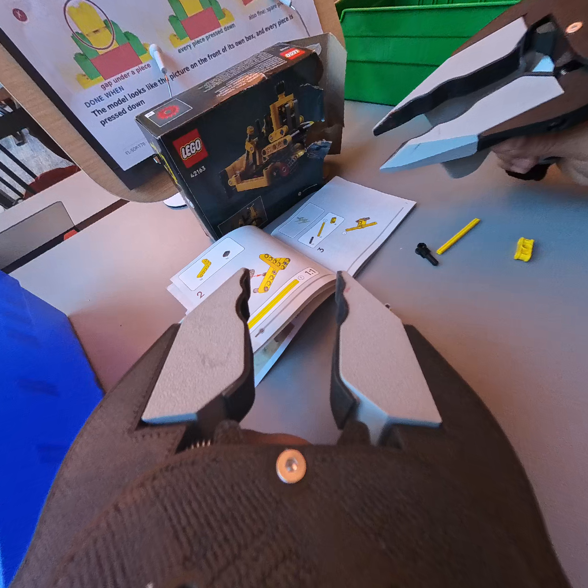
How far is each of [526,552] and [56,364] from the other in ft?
0.79

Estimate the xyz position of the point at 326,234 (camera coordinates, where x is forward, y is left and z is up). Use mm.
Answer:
(248, -33, 60)

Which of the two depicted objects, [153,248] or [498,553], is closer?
[498,553]

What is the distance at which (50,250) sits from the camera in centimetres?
31.8

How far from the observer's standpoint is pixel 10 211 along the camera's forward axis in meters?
0.39

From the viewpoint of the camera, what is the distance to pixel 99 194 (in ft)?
1.23

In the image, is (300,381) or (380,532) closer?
(380,532)

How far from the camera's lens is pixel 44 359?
0.538 feet

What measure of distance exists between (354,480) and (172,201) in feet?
1.20

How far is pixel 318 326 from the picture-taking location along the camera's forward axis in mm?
203

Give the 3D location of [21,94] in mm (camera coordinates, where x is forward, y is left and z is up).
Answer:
(178, 197, 144)

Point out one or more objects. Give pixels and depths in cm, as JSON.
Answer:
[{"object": "thin yellow axle", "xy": [458, 236], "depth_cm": 22.1}]

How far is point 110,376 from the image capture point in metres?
0.21

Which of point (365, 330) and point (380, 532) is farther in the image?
point (365, 330)

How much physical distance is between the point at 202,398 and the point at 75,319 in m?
0.27

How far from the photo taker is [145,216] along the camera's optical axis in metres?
0.33

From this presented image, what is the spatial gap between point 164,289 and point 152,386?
0.21m

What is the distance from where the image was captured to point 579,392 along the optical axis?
15.1cm
